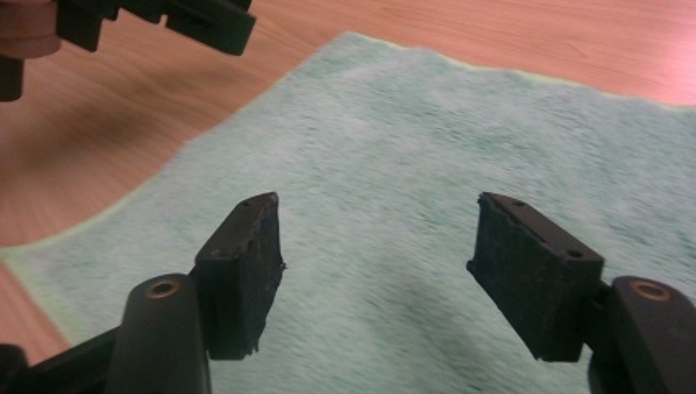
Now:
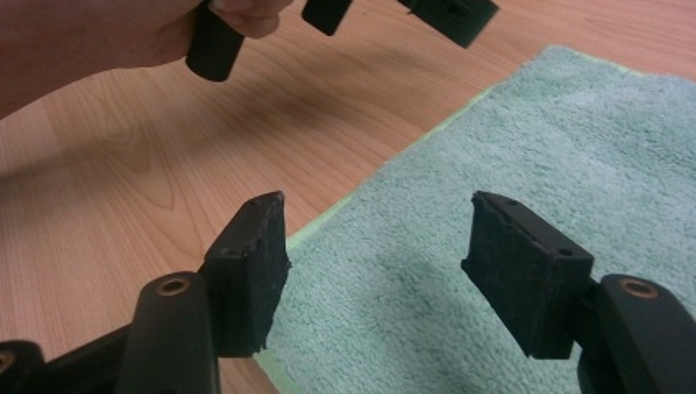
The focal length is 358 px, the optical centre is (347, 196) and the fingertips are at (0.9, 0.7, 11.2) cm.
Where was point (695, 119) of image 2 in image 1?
[420, 78]
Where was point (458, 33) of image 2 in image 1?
[224, 43]
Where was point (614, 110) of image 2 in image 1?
[372, 78]
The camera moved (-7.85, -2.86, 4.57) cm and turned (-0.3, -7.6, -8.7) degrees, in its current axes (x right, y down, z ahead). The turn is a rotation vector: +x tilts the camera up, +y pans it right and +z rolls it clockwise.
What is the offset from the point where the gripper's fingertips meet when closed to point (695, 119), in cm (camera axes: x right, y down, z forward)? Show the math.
Match in image 1: (420, 78)
Lens distortion: small
Corrected for the turn = (420, 78) rotated by (0.3, 7.6, 8.7) degrees = (489, 88)
Parallax in x = 489 - 695 = -206 px
Pixels from centre = 489 - 347 = 142 px
Depth = (focal length * move right - pixels from centre * move ahead) / parallax = (358 * (-7.85) - 142 * 4.57) / (-206) = (-2810.3 - 648.94) / (-206) = -3459.24 / (-206) = 16.8 cm
Right of the camera = (x - centre x) * depth / focal length = (695 - 347) * 16.8 / 358 = 16.3 cm
Down from the camera = (y - centre y) * depth / focal length = (119 - 196) * 16.8 / 358 = -3.6 cm
Offset = (right, down, depth) - fingertips = (16.3, -3.6, 16.8) - (0.9, 0.7, 11.2) = (15.4, -4.3, 5.6) cm
Between the fingers? no
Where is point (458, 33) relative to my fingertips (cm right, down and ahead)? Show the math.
Match in image 1: (224, 43)
Lens distortion: small
Corrected for the turn = (224, 43) rotated by (0.3, 7.6, 8.7) degrees = (298, 33)
Parallax in x = 298 - 458 = -160 px
Pixels from centre = 298 - 347 = -49 px
Depth = (focal length * move right - pixels from centre * move ahead) / parallax = (358 * (-7.85) - (-49) * 4.57) / (-160) = (-2810.3 - (-223.93)) / (-160) = -2586.37 / (-160) = 16.2 cm
Right of the camera = (x - centre x) * depth / focal length = (458 - 347) * 16.2 / 358 = 5.0 cm
Down from the camera = (y - centre y) * depth / focal length = (33 - 196) * 16.2 / 358 = -7.4 cm
Offset = (right, down, depth) - fingertips = (5.0, -7.4, 16.2) - (0.9, 0.7, 11.2) = (4.1, -8.1, 5.0) cm
Between the fingers? no
